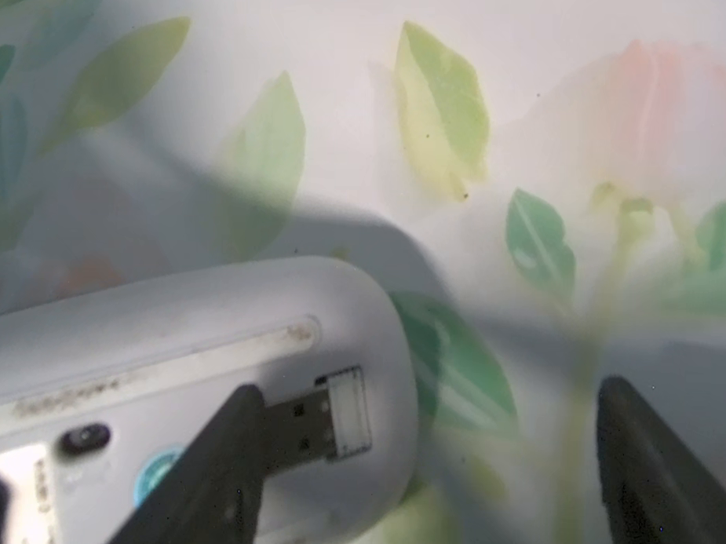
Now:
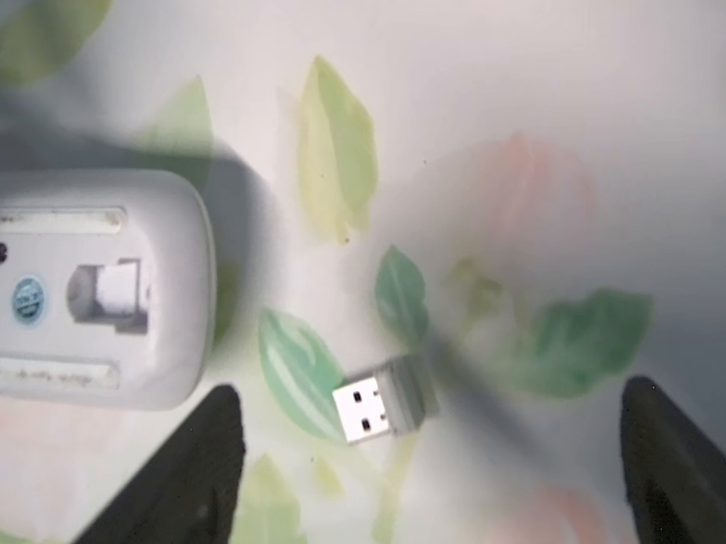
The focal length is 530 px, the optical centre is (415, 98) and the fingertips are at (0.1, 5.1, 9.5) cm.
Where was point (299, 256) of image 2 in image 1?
[415, 225]
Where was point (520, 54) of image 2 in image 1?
out of view
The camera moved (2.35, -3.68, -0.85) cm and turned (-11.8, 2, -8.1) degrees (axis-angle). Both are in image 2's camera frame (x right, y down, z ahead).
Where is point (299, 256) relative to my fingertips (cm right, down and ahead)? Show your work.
In image 1: (415, 225)
Lens distortion: small
With the camera's turn undone = (415, 225) rotated by (11.8, -2, 8.1) degrees = (387, 111)
Parallax in y = 111 - 256 = -145 px
Pixels from centre = 111 - 98 = 13 px
Depth = (focal length * move down - pixels from centre * move ahead) / parallax = (530 * (-3.68) - 13 * (-0.85)) / (-145) = (-1950.4 - (-11.05)) / (-145) = -1939.35 / (-145) = 13.4 cm
Right of the camera ~ -2.9 cm
Down from the camera ~ 3.7 cm
Offset = (right, down, depth) - fingertips = (-2.9, 3.7, 13.4) - (0.1, 5.1, 9.5) = (-3.0, -1.4, 3.9) cm
Between the fingers? no
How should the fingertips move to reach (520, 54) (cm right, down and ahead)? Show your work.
In image 1: out of view, so can't triangulate
Estimated depth ~ 12.6 cm
Right of the camera = (x - centre x) * depth / focal length = (520 - 415) * 12.6 / 530 = 2.5 cm
Down from the camera = (y - centre y) * depth / focal length = (54 - 98) * 12.6 / 530 = -1.0 cm
Offset = (right, down, depth) - fingertips = (2.5, -1.0, 12.6) - (0.1, 5.1, 9.5) = (2.4, -6.1, 3.1) cm
Between the fingers? no
